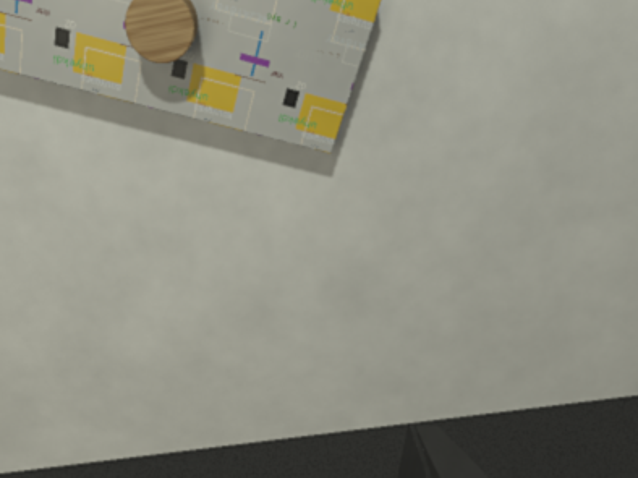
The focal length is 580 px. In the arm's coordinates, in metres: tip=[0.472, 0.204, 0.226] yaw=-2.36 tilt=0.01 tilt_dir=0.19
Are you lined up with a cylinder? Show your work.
Cylinder: at (161, 23)
Where the gripper would land: (235, 82)
Error right in the image: about -0.040 m
Error up in the image: about 0.036 m
Image right, in the arm's axes = (cos(yaw), sin(yaw)) = (cos(-2.36), sin(-2.36)) = (-0.710, -0.704)
Image up, in the arm's axes = (-sin(yaw), cos(yaw)) = (0.704, -0.710)
Move = error right * image right + error up * image up = -0.040 * (-0.710, -0.704) + 0.036 * (0.704, -0.710) = (0.054, 0.003) m
New position = tip + move = (0.472, 0.204) + (0.054, 0.003) = (0.526, 0.207) m
Length of the move = sqrt(0.054^2 + 0.003^2) = 0.054 m
Lined up (within 0.02 m)? 0.054 >= 0.02, so no
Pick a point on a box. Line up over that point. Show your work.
Box: at (230, 68)
Where the gripper would land: (235, 82)
Error right in the image: about -0.002 m
Error up in the image: about 0.008 m
Image right, in the arm's axes = (cos(yaw), sin(yaw)) = (cos(-2.36), sin(-2.36)) = (-0.710, -0.704)
Image up, in the arm's axes = (-sin(yaw), cos(yaw)) = (0.704, -0.710)
Move = error right * image right + error up * image up = -0.002 * (-0.710, -0.704) + 0.008 * (0.704, -0.710) = (0.007, -0.004) m
New position = tip + move = (0.472, 0.204) + (0.007, -0.004) = (0.479, 0.200) m
Length of the move = sqrt(0.007^2 + (-0.004)^2) = 0.008 m
Lined up already (within 0.02 m)? 0.008 < 0.02, so yes
